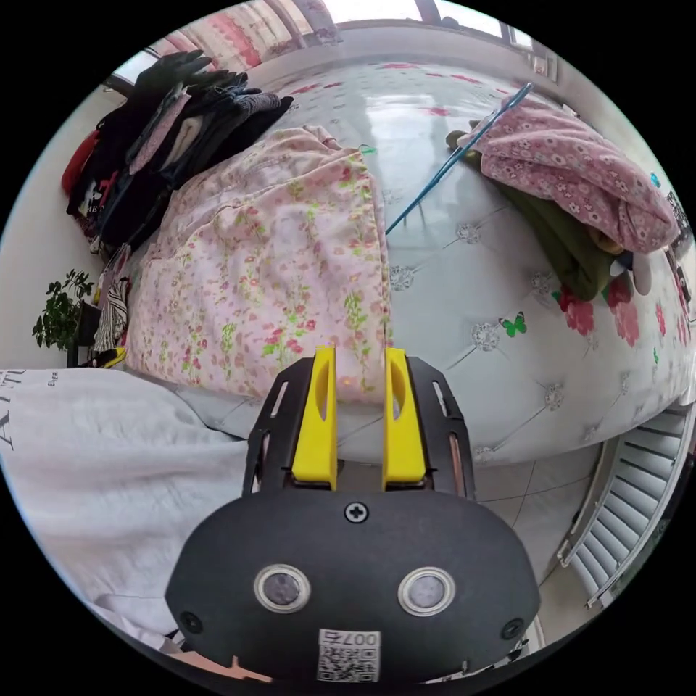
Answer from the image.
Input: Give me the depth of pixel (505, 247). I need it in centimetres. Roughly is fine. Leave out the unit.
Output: 19
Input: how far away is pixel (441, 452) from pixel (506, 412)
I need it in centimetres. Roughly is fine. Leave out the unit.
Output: 19
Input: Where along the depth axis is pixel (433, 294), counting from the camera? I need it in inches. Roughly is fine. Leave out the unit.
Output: 8
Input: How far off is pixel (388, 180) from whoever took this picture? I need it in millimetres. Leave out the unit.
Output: 240
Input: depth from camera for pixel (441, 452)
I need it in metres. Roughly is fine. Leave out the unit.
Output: 0.06
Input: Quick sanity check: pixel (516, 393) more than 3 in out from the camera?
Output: Yep
